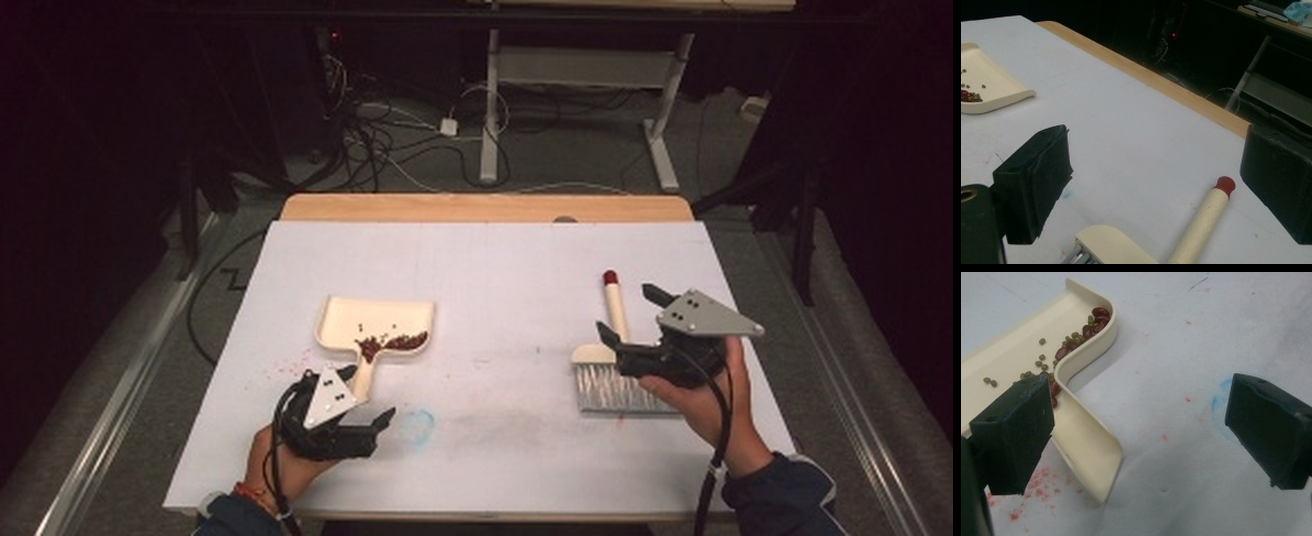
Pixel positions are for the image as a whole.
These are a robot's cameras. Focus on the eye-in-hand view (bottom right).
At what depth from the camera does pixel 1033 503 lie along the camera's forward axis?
0.13 meters

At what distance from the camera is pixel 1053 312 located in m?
0.23

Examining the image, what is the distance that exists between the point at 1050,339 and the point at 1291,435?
189mm

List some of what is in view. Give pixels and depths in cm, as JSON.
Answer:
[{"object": "cover", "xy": [1039, 483], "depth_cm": 13.5}]

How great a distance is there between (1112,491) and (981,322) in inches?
8.84

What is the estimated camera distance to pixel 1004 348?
20.7 cm

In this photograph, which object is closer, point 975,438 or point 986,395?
point 975,438

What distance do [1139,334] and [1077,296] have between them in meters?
0.08

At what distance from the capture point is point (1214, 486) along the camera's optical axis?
0.12m

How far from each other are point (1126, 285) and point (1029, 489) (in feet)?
0.65

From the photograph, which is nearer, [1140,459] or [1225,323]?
[1140,459]

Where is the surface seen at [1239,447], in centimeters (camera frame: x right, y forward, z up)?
(5.5, 13.0, -2.3)

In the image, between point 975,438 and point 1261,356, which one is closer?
point 975,438

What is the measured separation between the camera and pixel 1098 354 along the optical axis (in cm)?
17.9

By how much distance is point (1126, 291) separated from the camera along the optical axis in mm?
226

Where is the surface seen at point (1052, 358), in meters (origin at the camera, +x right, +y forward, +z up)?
(-0.068, 0.189, 0.037)

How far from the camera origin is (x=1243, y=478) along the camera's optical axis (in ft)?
0.40

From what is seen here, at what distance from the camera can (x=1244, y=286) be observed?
20.3 centimetres
